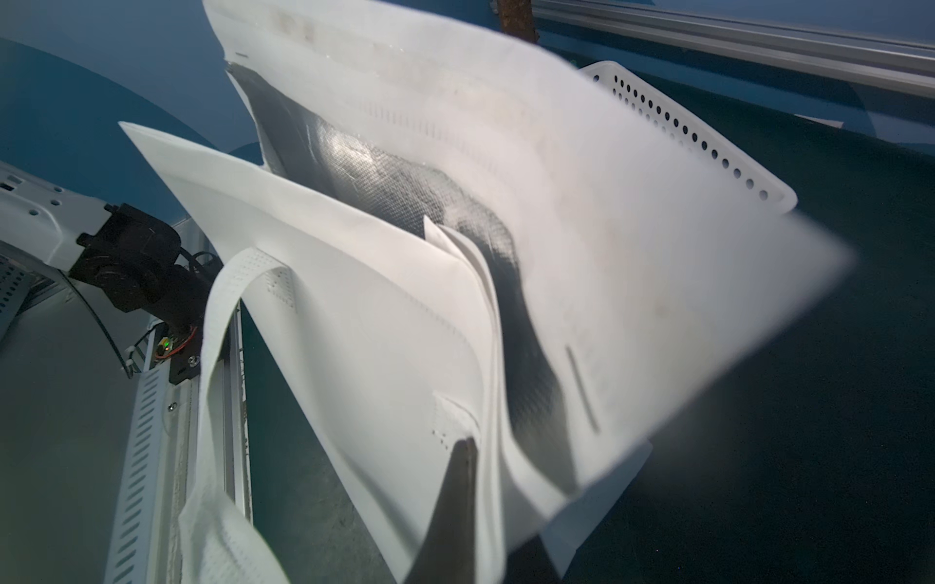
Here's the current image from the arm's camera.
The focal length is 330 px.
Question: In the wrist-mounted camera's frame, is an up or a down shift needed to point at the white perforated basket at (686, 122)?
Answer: Up in the wrist-cam view.

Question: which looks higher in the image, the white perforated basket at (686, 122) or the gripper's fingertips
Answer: In the image, the white perforated basket at (686, 122) appears higher than the gripper's fingertips.

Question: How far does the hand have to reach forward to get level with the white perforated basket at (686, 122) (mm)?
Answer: About 309 mm along the axis.

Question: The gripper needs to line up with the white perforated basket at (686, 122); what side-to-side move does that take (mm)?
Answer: From here, 224 mm to the right.

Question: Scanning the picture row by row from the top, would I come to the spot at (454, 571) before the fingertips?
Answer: No.

